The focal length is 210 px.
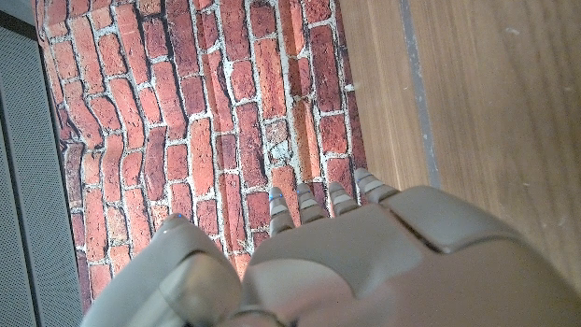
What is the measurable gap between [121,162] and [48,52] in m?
0.336

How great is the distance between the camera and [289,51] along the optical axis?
1.627ft

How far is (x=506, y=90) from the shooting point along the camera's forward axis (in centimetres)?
12.8

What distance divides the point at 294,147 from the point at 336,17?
0.943 ft

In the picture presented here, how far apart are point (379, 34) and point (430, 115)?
14.8 cm

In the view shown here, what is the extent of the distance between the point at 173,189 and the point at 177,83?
0.246 m

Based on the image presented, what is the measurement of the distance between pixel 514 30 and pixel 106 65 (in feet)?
2.471

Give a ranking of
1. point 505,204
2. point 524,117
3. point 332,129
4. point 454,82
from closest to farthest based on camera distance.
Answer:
point 524,117 < point 505,204 < point 454,82 < point 332,129

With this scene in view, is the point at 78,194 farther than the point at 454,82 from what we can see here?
Yes

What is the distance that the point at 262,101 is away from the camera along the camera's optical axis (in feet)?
1.634

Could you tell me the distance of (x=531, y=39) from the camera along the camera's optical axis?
0.363 ft

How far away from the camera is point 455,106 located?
0.172 metres

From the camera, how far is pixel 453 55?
0.166 m

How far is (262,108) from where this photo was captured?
0.496 metres

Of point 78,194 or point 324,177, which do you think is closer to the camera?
point 324,177

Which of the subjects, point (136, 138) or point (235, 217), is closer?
point (235, 217)

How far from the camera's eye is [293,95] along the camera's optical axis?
0.490 m

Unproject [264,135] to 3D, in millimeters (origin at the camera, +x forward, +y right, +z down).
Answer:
(495, -61, -62)

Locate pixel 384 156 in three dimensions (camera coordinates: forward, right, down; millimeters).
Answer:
(353, 158, -11)

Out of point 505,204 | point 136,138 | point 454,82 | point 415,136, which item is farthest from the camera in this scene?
point 136,138

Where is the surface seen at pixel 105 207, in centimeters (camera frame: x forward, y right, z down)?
(55.4, -50.5, 11.1)

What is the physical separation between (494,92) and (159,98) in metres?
0.630

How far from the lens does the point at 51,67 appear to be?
21.97 inches
